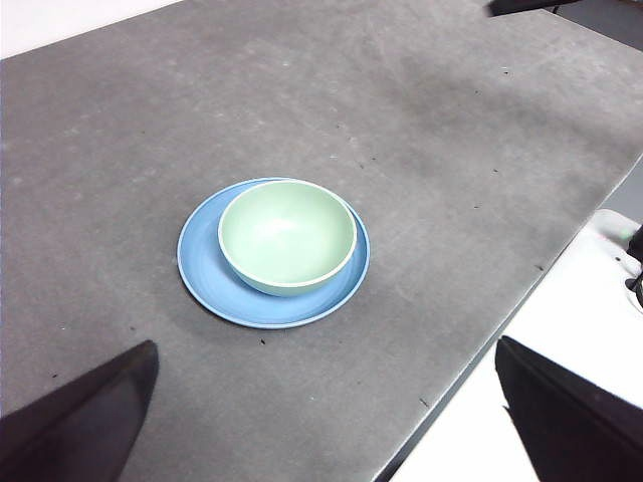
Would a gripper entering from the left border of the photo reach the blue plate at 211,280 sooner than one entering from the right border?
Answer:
Yes.
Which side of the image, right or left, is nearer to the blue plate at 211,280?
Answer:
Left.
